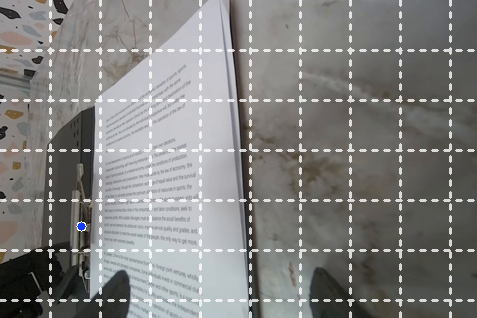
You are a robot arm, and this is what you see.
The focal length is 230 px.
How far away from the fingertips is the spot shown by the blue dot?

Around 23.1 cm.

